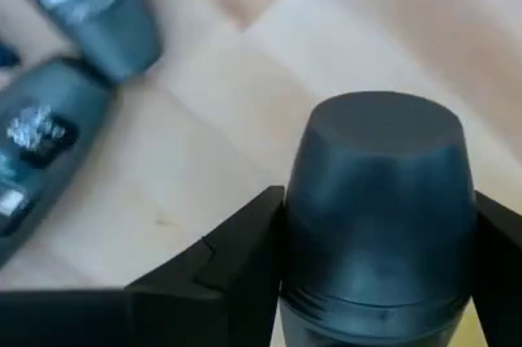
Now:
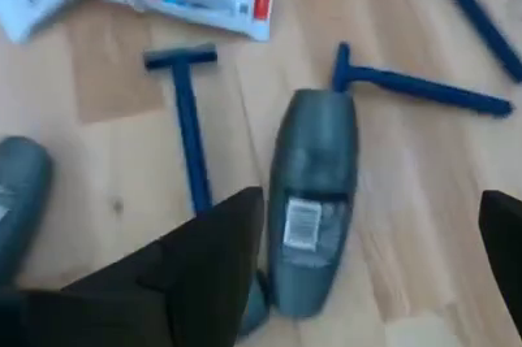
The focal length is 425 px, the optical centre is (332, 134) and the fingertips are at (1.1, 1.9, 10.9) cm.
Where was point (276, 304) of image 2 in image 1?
[105, 79]
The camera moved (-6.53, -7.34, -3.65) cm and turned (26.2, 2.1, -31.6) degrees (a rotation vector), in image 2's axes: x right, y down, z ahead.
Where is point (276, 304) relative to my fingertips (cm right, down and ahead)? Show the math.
In image 1: (105, 79)
Lens distortion: small
With the camera's turn undone = (105, 79) rotated by (-26.2, -2.1, 31.6) degrees = (100, 150)
Parallax in x = 100 - 276 = -176 px
Pixels from centre = 100 - 332 = -232 px
Depth = (focal length * move right - pixels from centre * move ahead) / parallax = (425 * (-6.53) - (-232) * (-3.65)) / (-176) = (-2775.25 - 846.8) / (-176) = -3622.05 / (-176) = 20.6 cm
Right of the camera = (x - centre x) * depth / focal length = (276 - 332) * 20.6 / 425 = -2.7 cm
Down from the camera = (y - centre y) * depth / focal length = (304 - 134) * 20.6 / 425 = 8.2 cm
From the fingertips = (right, down, depth) - fingertips = (-2.7, 8.2, 20.6) - (1.1, 1.9, 10.9) = (-3.8, 6.3, 9.7) cm
Between the fingers? no
